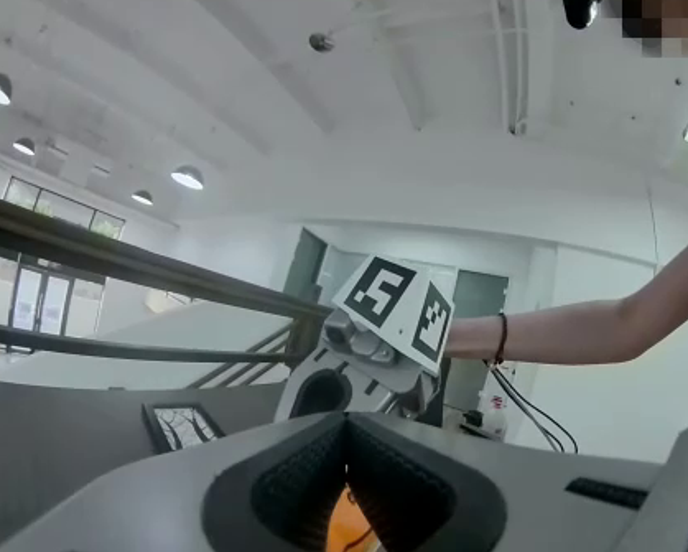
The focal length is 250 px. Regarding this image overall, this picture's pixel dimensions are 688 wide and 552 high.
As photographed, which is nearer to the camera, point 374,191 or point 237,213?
point 374,191

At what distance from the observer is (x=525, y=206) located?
2122 mm

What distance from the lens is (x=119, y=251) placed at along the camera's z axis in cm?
41.7

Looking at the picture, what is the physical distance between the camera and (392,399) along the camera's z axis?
17.4cm

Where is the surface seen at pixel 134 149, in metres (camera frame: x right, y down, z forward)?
(-4.364, -2.723, 4.015)

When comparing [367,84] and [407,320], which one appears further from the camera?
[367,84]

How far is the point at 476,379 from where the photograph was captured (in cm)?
362.5

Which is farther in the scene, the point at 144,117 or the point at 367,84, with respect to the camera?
the point at 144,117

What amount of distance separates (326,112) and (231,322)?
121.31 inches

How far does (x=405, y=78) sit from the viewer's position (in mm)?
2268

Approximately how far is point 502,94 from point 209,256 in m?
5.459

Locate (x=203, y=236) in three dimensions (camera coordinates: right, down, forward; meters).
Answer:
(-3.183, -0.926, 5.202)

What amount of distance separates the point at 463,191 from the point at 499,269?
6.396 ft

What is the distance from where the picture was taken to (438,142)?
274.9 centimetres

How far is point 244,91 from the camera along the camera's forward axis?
288.6 centimetres

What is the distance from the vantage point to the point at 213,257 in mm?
4832

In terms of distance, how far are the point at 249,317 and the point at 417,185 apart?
240.1 cm

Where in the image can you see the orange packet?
(348, 531)
